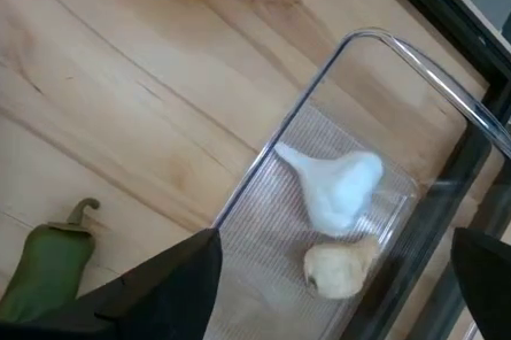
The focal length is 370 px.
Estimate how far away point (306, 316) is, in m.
0.282
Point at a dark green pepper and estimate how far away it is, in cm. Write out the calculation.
Pixel: (47, 273)
Opposite edges: (23, 250), (81, 277)
Apparent size = √((81 − 23)² + (277 − 250)²) = 64 px
Real size ≈ 3.4 cm
Distance = focal length × real size ÷ apparent size = 370 × 3.4 ÷ 64 = 19.7 cm
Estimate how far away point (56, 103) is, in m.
0.222
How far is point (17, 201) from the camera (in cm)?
21.7
